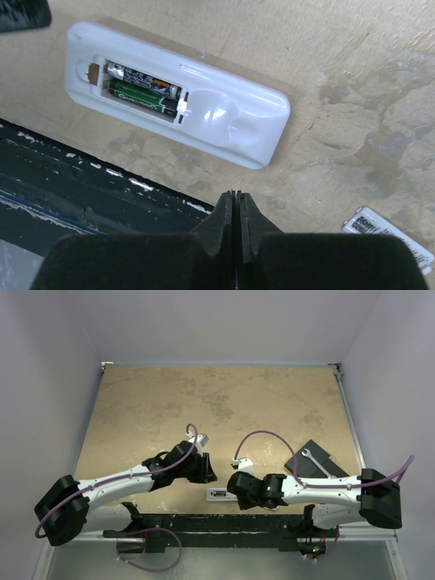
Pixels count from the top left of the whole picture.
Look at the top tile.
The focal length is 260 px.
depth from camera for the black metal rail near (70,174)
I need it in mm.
198 millimeters, roughly.
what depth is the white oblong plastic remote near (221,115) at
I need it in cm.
Approximately 14.2 centimeters.
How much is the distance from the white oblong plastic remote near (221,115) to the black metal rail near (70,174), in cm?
Approximately 13.7 centimeters.
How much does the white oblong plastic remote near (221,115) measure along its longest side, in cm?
Approximately 12.8 centimeters.
